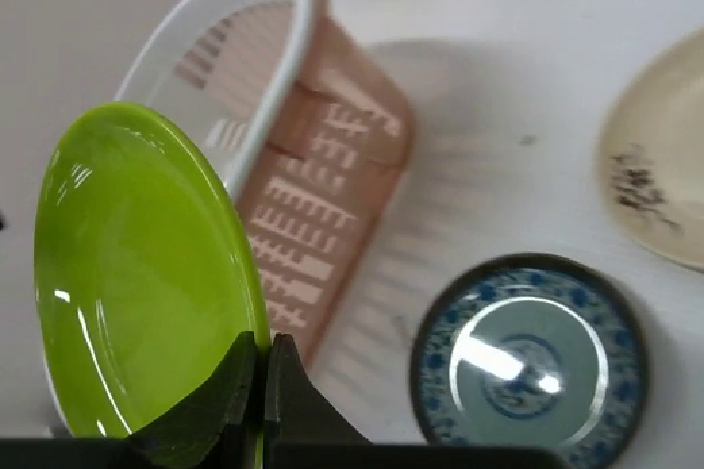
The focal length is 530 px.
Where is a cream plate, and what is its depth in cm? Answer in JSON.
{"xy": [651, 154], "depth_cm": 31.3}
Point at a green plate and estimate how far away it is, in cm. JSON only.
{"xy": [147, 285], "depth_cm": 19.7}
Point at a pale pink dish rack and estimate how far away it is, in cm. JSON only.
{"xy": [304, 127], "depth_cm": 34.2}
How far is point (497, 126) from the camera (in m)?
0.404
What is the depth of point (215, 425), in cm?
8.3
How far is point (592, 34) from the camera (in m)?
0.367
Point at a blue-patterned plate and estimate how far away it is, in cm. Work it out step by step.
Location: (529, 357)
Endpoints: (418, 331), (647, 386)
Size in the image = sqrt((647 - 418)^2 + (386 - 331)^2) = 236 px
Real size: about 14.4 cm
Depth = focal length * real size / size in the image = 530 * 14.4 / 236 = 32.3 cm
